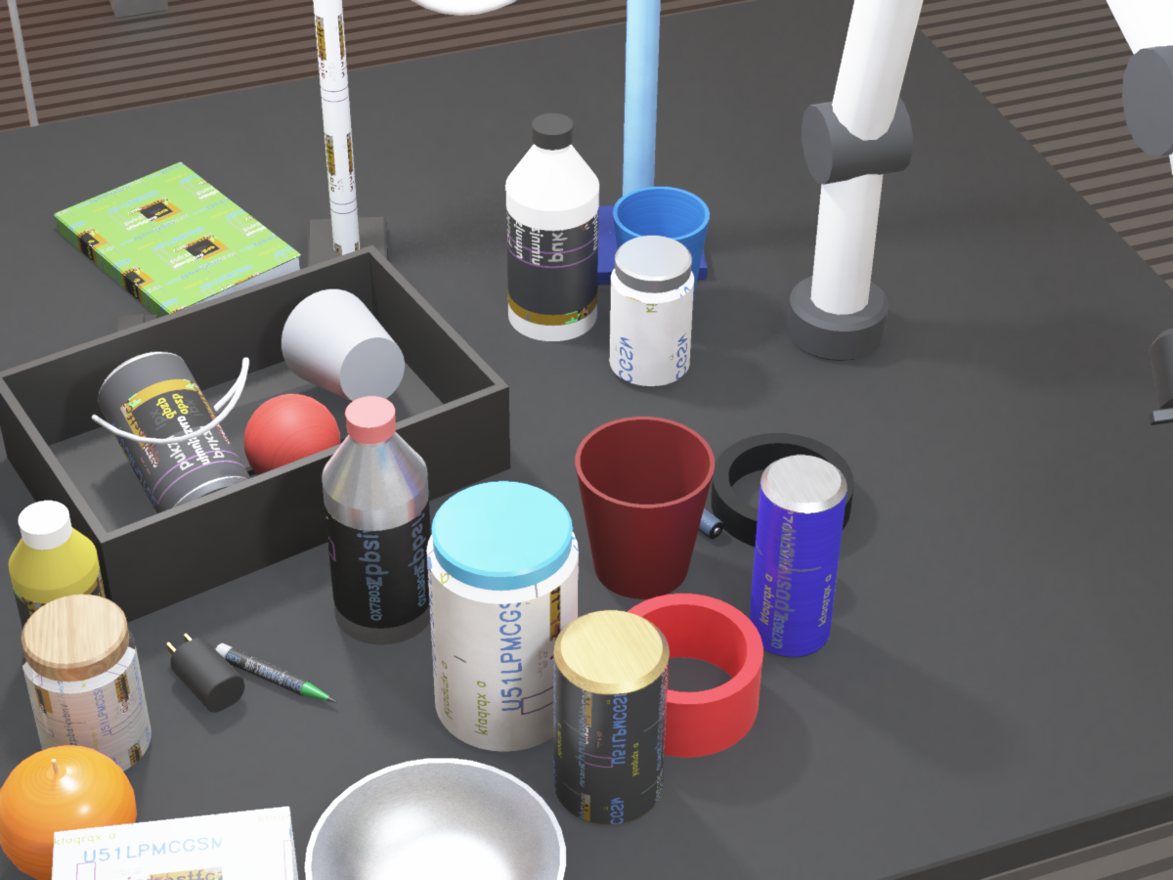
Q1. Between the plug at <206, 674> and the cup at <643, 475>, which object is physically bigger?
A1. The cup

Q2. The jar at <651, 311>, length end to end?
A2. 0.11 m

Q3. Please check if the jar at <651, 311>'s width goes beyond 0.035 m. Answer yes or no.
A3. Yes

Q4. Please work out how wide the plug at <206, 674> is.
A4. 0.03 m

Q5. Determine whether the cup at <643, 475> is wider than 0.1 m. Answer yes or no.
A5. No

